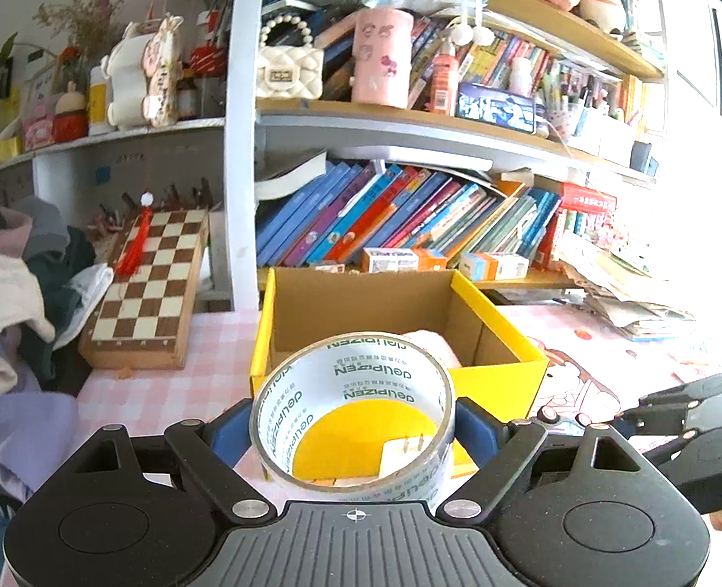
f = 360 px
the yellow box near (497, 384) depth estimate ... 27.1 cm
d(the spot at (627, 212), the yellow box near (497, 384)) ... 86.3 cm
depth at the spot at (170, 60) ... 40.9 cm
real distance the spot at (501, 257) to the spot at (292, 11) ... 59.4 cm
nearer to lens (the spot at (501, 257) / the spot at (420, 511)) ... The spot at (420, 511)
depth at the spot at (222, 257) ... 60.9 cm
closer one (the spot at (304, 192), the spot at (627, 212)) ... The spot at (304, 192)
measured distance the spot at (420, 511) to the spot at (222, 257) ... 61.9 cm
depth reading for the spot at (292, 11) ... 42.6 cm
